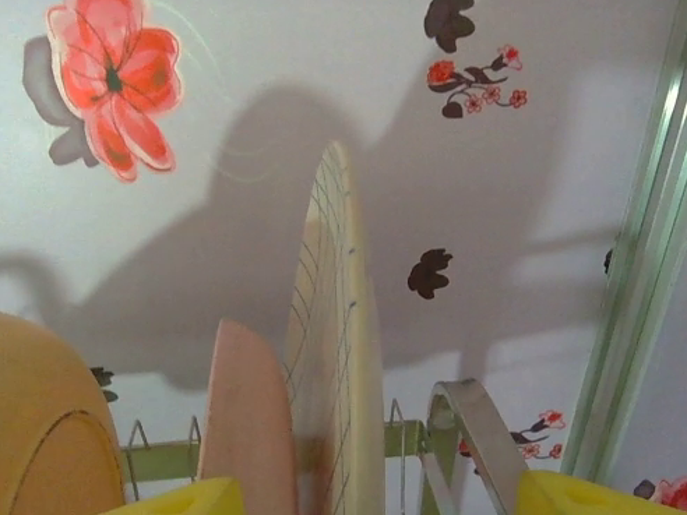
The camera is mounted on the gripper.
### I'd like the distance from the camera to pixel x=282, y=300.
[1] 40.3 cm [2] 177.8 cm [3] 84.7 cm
1

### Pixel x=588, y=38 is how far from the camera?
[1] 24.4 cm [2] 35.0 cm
2

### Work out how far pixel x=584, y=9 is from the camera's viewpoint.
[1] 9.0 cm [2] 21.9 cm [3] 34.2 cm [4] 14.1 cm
3

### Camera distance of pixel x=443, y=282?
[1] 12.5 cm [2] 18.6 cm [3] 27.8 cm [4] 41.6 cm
4

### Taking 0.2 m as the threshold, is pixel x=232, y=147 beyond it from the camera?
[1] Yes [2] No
1

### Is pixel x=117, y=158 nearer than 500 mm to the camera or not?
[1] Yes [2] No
1

